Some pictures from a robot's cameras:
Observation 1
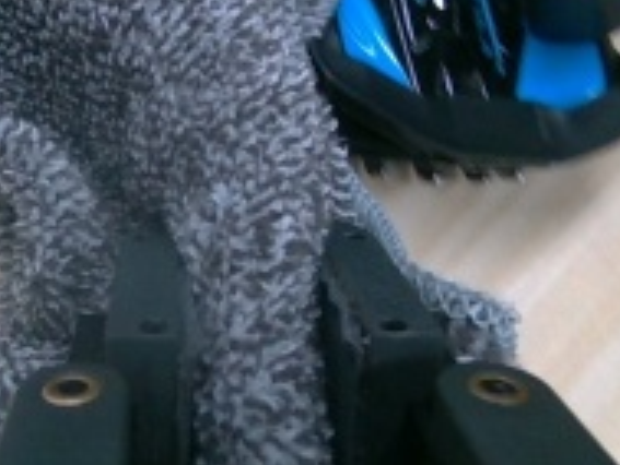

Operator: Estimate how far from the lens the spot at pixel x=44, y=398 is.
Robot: 2.5 in
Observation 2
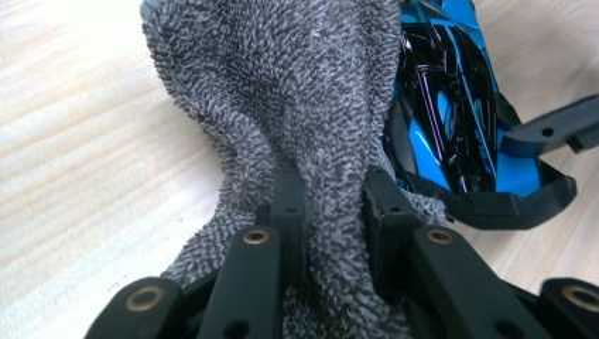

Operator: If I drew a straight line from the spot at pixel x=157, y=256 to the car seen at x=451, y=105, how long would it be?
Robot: 4.9 in
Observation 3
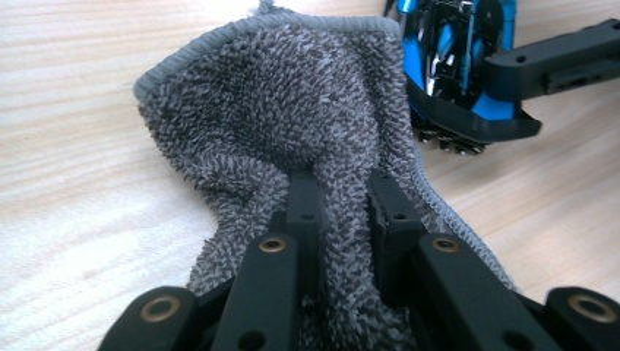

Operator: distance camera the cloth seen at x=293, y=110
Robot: 3.4 in
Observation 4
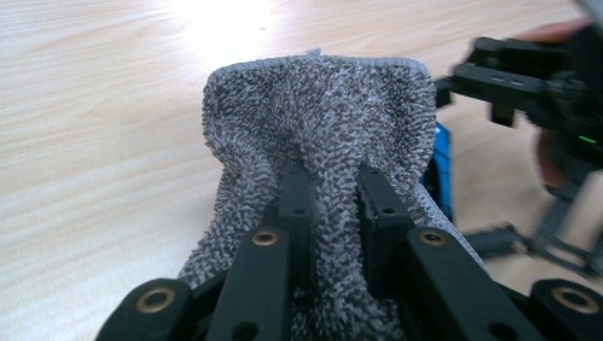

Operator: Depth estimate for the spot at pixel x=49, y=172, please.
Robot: 6.9 in
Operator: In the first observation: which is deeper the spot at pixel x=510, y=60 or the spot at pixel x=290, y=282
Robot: the spot at pixel x=510, y=60
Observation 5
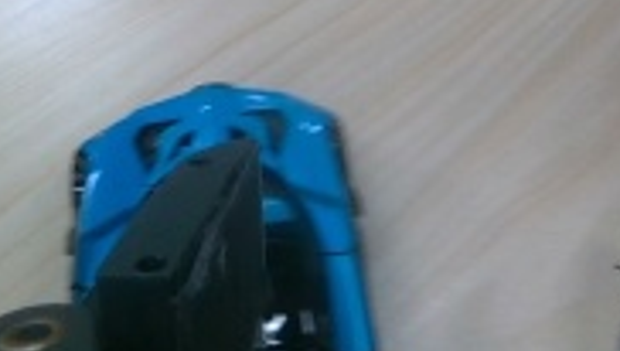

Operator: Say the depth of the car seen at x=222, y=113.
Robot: 7.7 in
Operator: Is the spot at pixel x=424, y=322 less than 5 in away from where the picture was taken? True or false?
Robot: false
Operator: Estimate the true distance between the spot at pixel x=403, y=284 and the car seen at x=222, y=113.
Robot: 2.5 in
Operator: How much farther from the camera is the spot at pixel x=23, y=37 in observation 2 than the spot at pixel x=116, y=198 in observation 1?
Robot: 1.7 in
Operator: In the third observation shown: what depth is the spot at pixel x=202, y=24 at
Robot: 6.0 in
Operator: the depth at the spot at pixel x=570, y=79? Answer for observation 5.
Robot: 8.9 in
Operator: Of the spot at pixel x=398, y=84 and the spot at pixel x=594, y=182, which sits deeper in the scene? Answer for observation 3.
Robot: the spot at pixel x=594, y=182
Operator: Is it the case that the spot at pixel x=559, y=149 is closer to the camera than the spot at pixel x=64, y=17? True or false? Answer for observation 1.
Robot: false
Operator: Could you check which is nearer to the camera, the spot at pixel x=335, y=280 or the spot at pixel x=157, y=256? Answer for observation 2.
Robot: the spot at pixel x=335, y=280
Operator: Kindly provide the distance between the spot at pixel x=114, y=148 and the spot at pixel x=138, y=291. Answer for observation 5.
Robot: 4.7 in
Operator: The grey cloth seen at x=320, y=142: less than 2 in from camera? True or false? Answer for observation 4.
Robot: false
